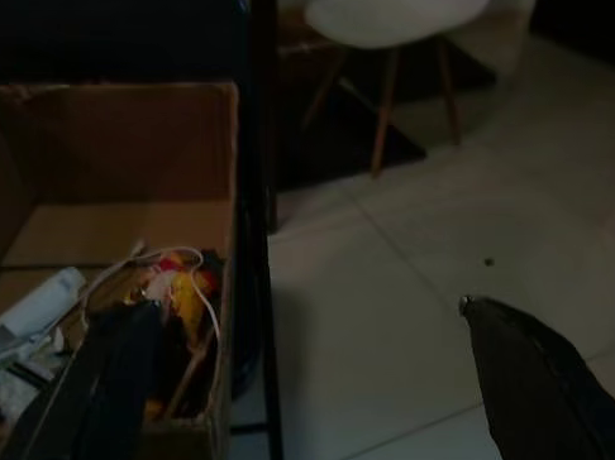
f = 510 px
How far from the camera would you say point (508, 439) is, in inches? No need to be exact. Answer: The camera is 4 in from point (508, 439).
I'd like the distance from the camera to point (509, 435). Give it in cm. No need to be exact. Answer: Estimated at 9 cm.
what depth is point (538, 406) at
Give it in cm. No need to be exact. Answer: Looks like 8 cm.
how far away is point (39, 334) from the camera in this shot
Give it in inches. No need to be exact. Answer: I'd estimate 21 in.
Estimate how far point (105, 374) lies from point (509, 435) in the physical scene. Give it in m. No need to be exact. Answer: I get 0.07 m.
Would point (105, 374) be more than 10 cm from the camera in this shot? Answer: No.
